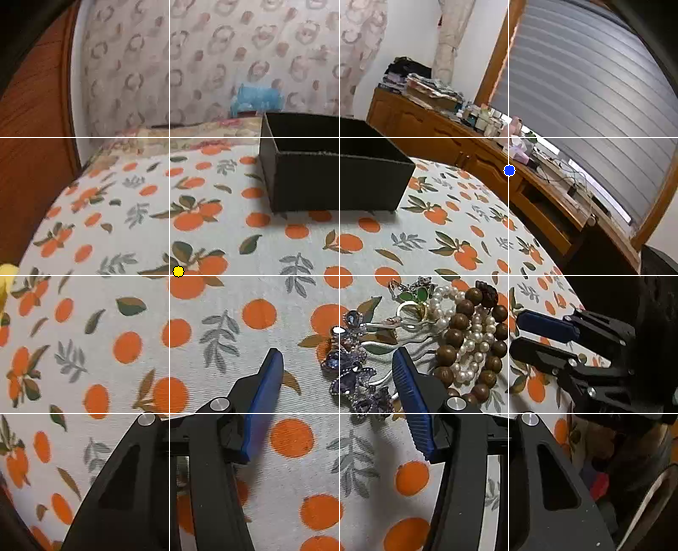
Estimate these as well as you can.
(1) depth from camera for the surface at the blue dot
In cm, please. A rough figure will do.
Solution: about 104 cm
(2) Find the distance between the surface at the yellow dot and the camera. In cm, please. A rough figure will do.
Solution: about 15 cm
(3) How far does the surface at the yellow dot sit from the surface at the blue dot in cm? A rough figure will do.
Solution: about 146 cm
